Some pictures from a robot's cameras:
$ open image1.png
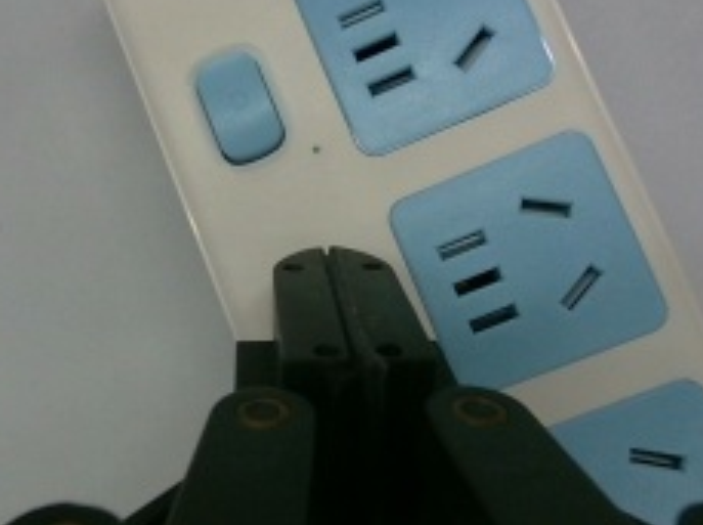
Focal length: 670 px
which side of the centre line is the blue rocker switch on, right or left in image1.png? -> left
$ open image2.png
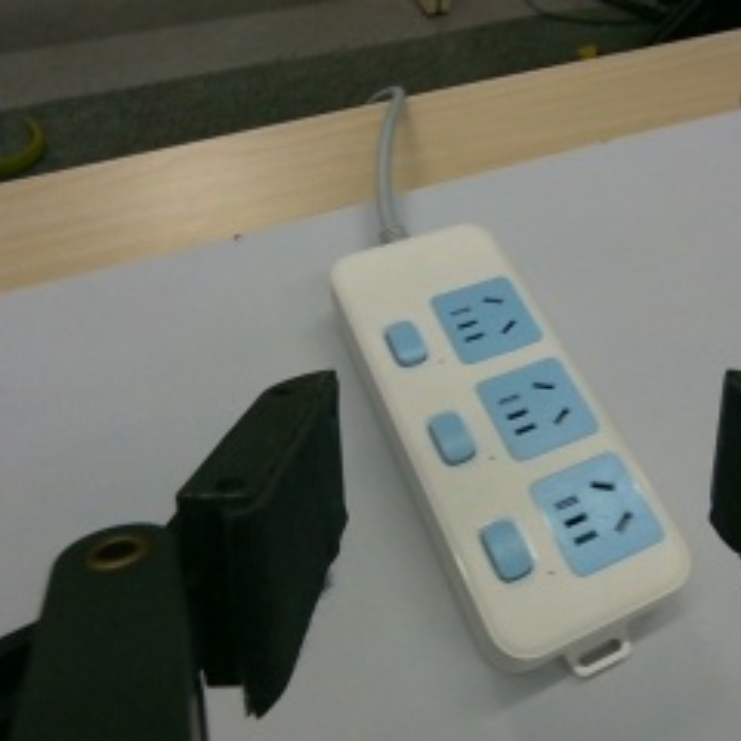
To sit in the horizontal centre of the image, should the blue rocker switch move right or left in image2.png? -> left
